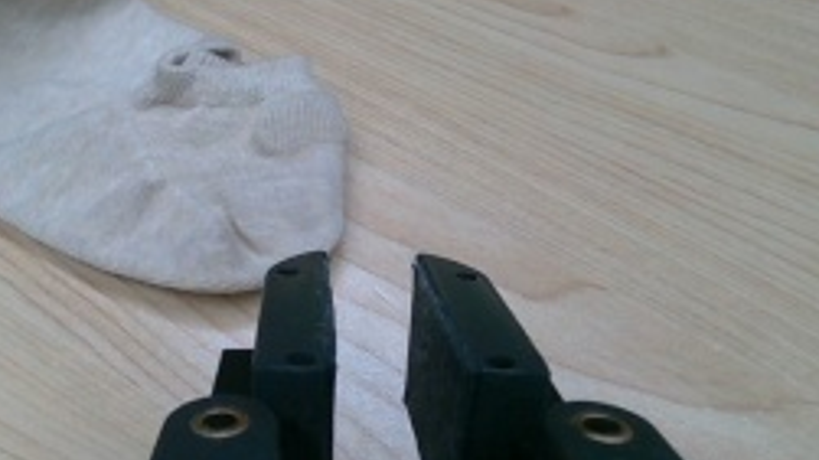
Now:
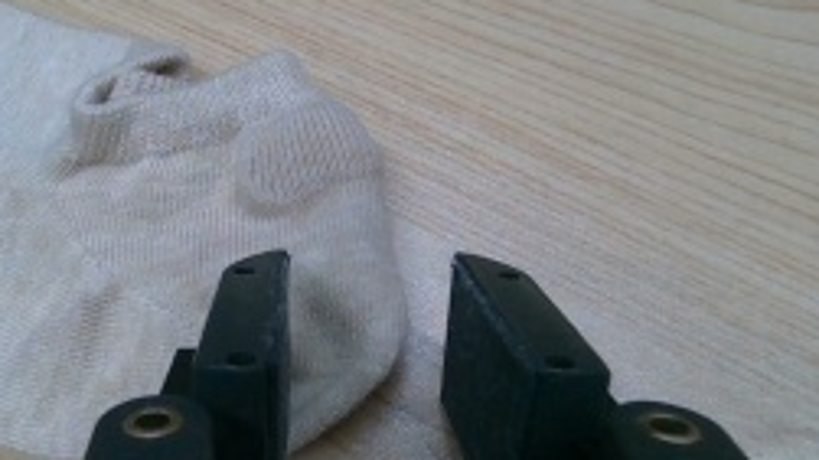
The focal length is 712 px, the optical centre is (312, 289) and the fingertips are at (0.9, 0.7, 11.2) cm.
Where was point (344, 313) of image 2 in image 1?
[306, 219]
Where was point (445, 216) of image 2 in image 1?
[388, 159]
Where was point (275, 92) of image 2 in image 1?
[290, 80]
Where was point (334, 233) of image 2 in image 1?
[308, 171]
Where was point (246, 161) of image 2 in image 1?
[262, 119]
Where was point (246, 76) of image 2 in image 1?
[273, 67]
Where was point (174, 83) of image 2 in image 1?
[226, 63]
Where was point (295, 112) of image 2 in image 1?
[300, 94]
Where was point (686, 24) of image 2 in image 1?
[548, 57]
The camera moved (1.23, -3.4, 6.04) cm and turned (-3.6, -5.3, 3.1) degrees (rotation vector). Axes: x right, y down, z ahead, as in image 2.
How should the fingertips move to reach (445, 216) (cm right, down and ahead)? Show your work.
In image 1: (388, 159)
Lens distortion: small
With the camera's turn undone = (388, 159) rotated by (3.6, 5.3, -3.1) degrees = (448, 104)
Disparity in y = 104 - 216 = -112 px
Pixels from centre = 104 - 289 = -185 px
Depth = (focal length × move down - pixels from centre × move ahead) / disparity = (712 × (-3.4) - (-185) × 6.04) / (-112) = (-2420.8 - (-1117.4)) / (-112) = -1303.4 / (-112) = 11.6 cm
Right of the camera = (x - centre x) × depth / focal length = (445 - 312) × 11.6 / 712 = 2.2 cm
Down from the camera = (y - centre y) × depth / focal length = (216 - 289) × 11.6 / 712 = -1.2 cm
Offset = (right, down, depth) - fingertips = (2.2, -1.2, 11.6) - (0.9, 0.7, 11.2) = (1.3, -1.9, 0.4) cm
Between the fingers? maybe
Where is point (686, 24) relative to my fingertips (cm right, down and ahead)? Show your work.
In image 1: (548, 57)
Lens distortion: small
With the camera's turn undone = (548, 57) rotated by (3.6, 5.3, -3.1) degrees = (615, -18)
Disparity in x = 615 - 686 = -71 px
Pixels from centre = 615 - 312 = 303 px
Depth = (focal length × move right - pixels from centre × move ahead) / disparity = (712 × 1.23 - 303 × 6.04) / (-71) = (875.76 - 1830.12) / (-71) = -954.36 / (-71) = 13.4 cm
Right of the camera = (x - centre x) × depth / focal length = (686 - 312) × 13.4 / 712 = 7.0 cm
Down from the camera = (y - centre y) × depth / focal length = (24 - 289) × 13.4 / 712 = -5.0 cm
Offset = (right, down, depth) - fingertips = (7.0, -5.0, 13.4) - (0.9, 0.7, 11.2) = (6.1, -5.7, 2.2) cm
Between the fingers? no
